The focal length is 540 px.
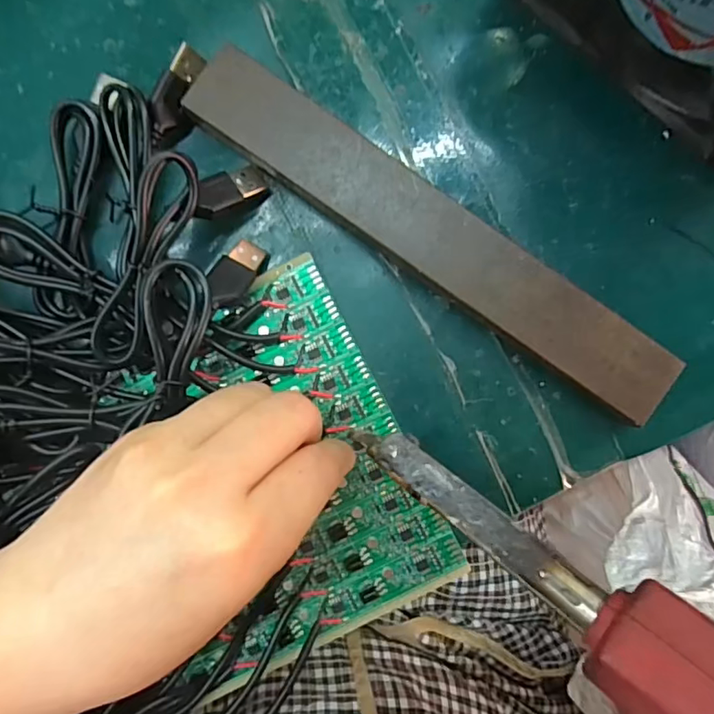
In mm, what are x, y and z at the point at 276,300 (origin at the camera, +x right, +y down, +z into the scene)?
(-32, -23, 215)

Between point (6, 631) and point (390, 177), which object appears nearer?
point (6, 631)

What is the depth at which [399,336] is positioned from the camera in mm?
214

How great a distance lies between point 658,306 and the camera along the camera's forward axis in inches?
8.48

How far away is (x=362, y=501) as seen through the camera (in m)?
0.214

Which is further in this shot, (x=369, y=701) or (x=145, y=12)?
(x=369, y=701)

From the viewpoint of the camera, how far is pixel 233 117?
20.0 cm

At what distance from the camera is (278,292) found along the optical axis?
21.5 centimetres

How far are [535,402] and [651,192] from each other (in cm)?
9.5

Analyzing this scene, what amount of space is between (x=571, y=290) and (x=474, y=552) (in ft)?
0.649

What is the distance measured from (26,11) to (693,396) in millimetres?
311

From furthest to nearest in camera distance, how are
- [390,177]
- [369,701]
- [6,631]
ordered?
[369,701] → [390,177] → [6,631]

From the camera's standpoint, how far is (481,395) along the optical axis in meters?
0.214

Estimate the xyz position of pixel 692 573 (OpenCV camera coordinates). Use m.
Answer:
(0.197, 0.127, 0.315)

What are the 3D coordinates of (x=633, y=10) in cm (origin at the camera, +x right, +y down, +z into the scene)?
(9.2, -11.5, 17.8)

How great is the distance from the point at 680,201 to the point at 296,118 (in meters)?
0.155

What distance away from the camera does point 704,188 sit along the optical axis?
0.213m

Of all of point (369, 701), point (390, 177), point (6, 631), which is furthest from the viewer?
point (369, 701)

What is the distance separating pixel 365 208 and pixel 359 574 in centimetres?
14.3

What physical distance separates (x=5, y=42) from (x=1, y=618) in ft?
0.709

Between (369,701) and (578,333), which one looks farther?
(369,701)

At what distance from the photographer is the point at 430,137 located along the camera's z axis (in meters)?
0.215

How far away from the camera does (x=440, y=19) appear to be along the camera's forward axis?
0.703 ft
